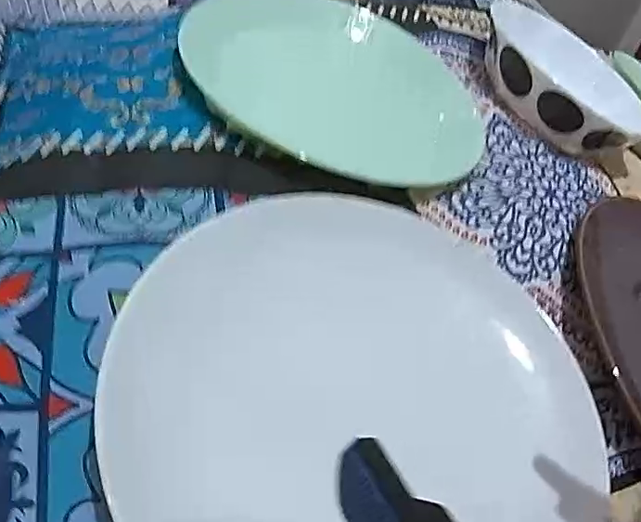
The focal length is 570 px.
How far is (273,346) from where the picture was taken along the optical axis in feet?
0.643

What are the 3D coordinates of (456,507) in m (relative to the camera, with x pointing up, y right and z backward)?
(-0.084, 0.052, -0.184)

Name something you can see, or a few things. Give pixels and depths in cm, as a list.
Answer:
- white plate (345, 407): 19.3 cm
- patchwork cloth (83, 296): 19.3 cm

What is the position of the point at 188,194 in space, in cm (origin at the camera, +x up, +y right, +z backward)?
(2.8, -5.5, -23.6)

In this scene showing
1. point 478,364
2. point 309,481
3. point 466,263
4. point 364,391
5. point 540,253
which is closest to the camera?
point 309,481

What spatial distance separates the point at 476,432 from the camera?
206 mm

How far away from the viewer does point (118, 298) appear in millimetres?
195

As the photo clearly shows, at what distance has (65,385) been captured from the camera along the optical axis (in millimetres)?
171

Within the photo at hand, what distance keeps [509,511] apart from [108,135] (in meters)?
0.235

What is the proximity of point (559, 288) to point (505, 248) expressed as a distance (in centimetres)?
3.4

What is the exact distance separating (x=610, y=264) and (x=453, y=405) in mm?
135

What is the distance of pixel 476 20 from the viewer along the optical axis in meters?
0.583

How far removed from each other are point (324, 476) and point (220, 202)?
121 millimetres

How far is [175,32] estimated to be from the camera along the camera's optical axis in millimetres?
317

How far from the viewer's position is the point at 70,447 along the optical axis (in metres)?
0.159

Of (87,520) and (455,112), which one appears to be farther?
(455,112)

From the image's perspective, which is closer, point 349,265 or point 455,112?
point 349,265

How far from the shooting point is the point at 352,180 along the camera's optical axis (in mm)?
275
